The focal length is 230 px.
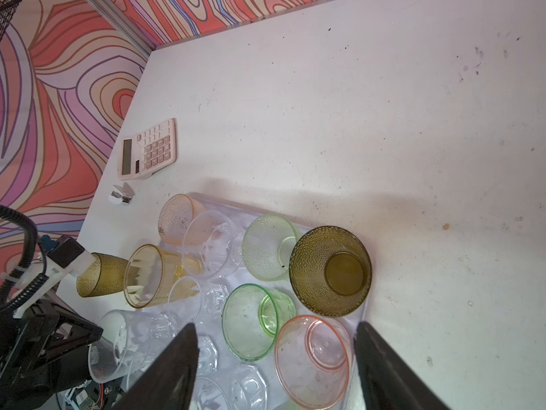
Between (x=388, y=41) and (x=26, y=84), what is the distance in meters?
0.790

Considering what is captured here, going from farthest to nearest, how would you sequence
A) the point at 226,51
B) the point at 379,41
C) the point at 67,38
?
the point at 67,38 → the point at 226,51 → the point at 379,41

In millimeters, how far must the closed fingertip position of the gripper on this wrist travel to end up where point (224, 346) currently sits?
298

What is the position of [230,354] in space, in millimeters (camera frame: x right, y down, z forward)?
(-62, 204, 334)

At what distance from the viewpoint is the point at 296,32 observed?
45.7 cm

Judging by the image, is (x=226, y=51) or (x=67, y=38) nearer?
(x=226, y=51)

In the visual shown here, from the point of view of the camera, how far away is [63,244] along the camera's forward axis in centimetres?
29.7

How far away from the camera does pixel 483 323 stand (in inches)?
9.03

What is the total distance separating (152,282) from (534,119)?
20.34 inches

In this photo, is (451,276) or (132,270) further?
(132,270)

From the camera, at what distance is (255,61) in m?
0.488

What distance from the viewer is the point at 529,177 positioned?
9.59 inches

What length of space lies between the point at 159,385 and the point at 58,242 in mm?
342

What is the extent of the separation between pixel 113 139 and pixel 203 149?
1.384 ft

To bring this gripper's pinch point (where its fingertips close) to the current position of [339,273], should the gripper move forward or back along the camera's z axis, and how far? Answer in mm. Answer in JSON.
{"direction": "forward", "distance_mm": 199}

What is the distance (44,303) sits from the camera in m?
0.287

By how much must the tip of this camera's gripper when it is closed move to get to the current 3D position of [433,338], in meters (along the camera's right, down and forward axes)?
(0.172, 0.082, 0.149)

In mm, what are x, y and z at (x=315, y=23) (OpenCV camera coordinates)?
(82, -328, 441)

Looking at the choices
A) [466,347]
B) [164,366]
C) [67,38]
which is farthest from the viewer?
[67,38]

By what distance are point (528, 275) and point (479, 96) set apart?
7.86 inches

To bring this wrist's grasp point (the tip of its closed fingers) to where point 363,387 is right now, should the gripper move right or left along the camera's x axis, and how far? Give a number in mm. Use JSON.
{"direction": "right", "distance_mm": 35}

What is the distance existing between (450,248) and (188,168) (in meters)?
0.462

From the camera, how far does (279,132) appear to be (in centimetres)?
40.9

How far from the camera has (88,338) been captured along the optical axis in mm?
325

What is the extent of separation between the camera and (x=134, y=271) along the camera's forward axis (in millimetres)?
349

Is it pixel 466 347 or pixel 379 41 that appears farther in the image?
pixel 379 41

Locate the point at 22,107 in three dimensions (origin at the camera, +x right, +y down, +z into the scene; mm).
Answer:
(-596, -218, 542)
